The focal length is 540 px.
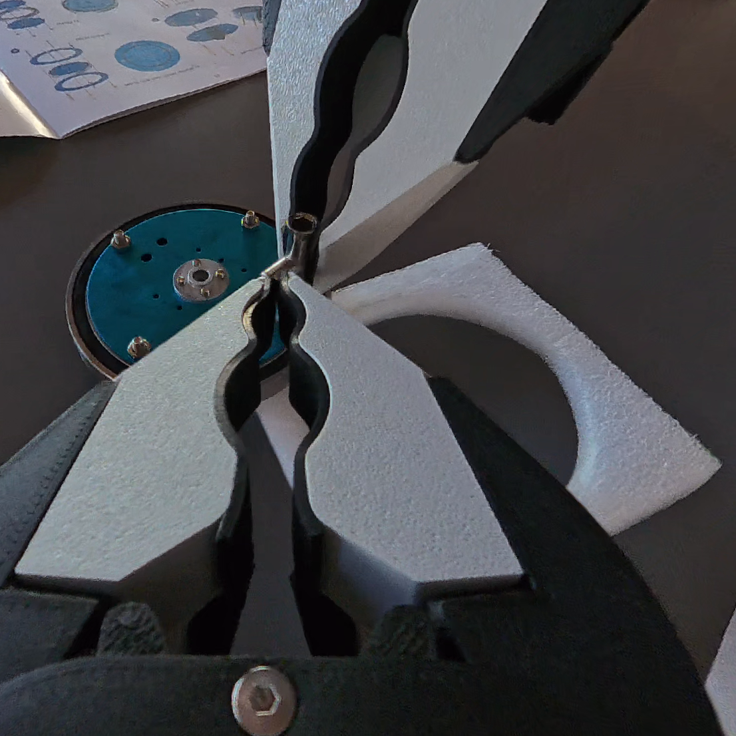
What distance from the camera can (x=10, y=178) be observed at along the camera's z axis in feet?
0.742

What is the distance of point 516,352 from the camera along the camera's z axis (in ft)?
0.754

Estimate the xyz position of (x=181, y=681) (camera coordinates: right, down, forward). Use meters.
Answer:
(-0.018, 0.030, 0.052)

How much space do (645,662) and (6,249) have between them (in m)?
0.244

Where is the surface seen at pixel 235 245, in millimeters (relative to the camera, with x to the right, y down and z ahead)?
(-52, -47, 197)

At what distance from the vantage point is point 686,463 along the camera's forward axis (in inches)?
7.06

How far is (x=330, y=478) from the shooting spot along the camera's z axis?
0.079 m

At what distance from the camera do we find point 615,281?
26.7 centimetres

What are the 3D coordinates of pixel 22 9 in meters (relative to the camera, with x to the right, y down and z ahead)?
(-0.228, -0.237, 0.304)

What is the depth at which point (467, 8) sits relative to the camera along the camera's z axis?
4.37 inches

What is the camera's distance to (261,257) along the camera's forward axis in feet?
0.642

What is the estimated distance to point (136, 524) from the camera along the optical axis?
0.068 meters

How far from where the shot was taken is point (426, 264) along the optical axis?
0.227m
